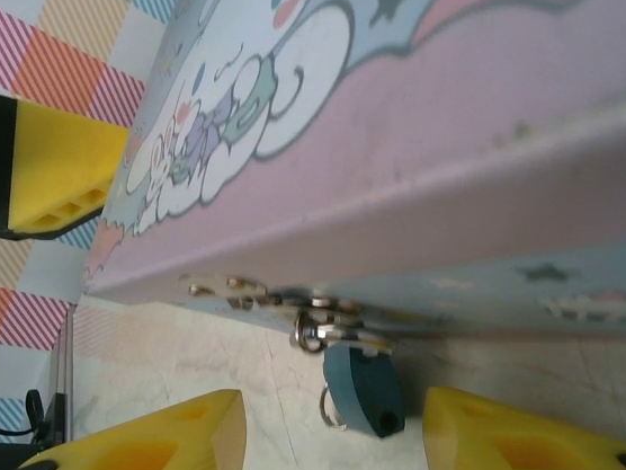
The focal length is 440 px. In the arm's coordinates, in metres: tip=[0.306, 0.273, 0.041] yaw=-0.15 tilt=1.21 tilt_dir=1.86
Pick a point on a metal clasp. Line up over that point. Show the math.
Metal clasp: pixel (310, 304)
Going straight down, the gripper lands at: (375, 417)
Gap right in the image ≈ 0.012 m, ignoring height (the point only appears left of the landing spot because of the viewpoint)
Gap up in the image ≈ 0.016 m
Image right, in the arm's axes = (cos(yaw), sin(yaw)) = (cos(-0.15), sin(-0.15)) = (0.989, -0.149)
Image up, in the arm's axes = (-sin(yaw), cos(yaw)) = (0.149, 0.989)
Move = gap right * image right + gap up * image up = 0.012 * (0.989, -0.149) + 0.016 * (0.149, 0.989) = (0.014, 0.014) m
Goal = tip + move = (0.306, 0.273) + (0.014, 0.014) = (0.320, 0.287) m
Length of the move = sqrt(0.014^2 + 0.014^2) = 0.01980 m
Lined up before moving (within 0.02 m)? 0.01980 < 0.02, so yes
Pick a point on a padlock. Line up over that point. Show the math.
Padlock: pixel (363, 388)
Going straight down, the gripper lands at: (375, 417)
Gap right in the image ≈ -0.001 m
Gap up in the image ≈ 0.006 m
Image right, in the arm's axes = (cos(yaw), sin(yaw)) = (cos(-0.15), sin(-0.15)) = (0.989, -0.149)
Image up, in the arm's axes = (-sin(yaw), cos(yaw)) = (0.149, 0.989)
Move = gap right * image right + gap up * image up = -0.001 * (0.989, -0.149) + 0.006 * (0.149, 0.989) = (0.000, 0.006) m
Goal = tip + move = (0.306, 0.273) + (0.000, 0.006) = (0.306, 0.279) m
Length of the move = sqrt(0.000^2 + 0.006^2) = 0.006 m
Lined up before moving (within 0.02 m)? 0.006 < 0.02, so yes
